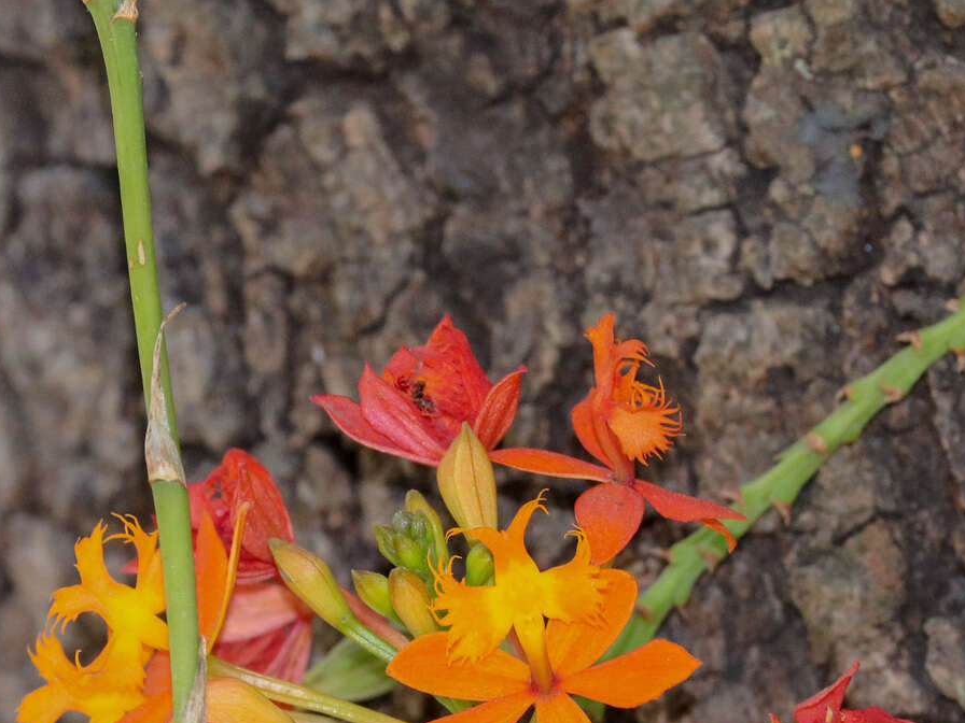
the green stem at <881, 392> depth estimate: 9 in
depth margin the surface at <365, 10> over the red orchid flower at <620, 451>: 2 in
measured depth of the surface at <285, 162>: 10 in
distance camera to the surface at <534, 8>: 9 in
